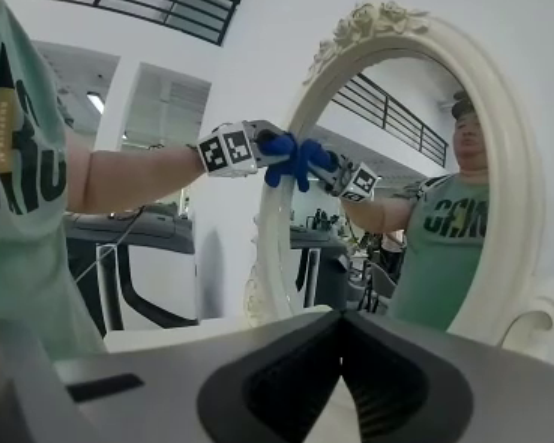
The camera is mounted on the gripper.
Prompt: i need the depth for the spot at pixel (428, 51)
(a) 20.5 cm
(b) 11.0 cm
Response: (a) 20.5 cm

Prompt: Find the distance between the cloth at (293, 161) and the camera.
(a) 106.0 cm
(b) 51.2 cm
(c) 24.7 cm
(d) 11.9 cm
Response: (b) 51.2 cm

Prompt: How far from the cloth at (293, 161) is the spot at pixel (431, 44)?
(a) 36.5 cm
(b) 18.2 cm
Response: (a) 36.5 cm

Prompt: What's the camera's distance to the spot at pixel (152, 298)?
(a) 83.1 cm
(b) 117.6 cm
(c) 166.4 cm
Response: (a) 83.1 cm

